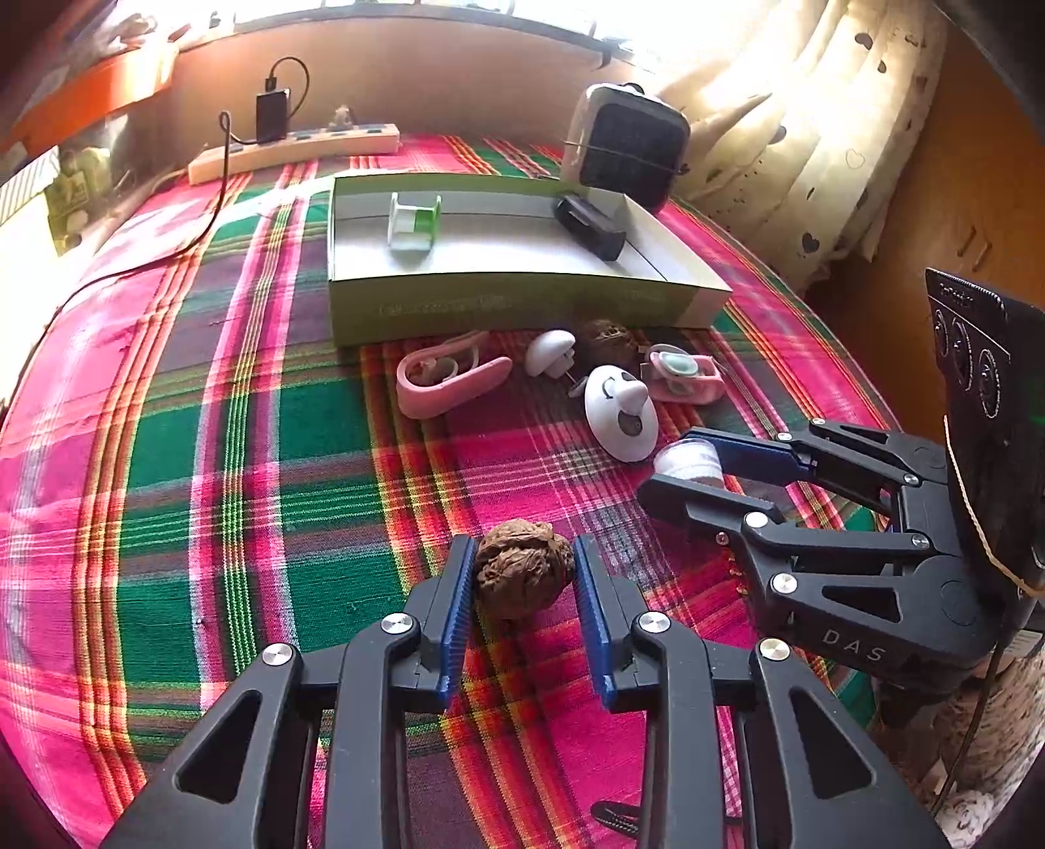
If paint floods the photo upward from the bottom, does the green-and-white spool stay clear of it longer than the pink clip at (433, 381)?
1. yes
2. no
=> 1
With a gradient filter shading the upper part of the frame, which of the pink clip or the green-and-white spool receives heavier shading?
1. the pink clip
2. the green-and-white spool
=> 2
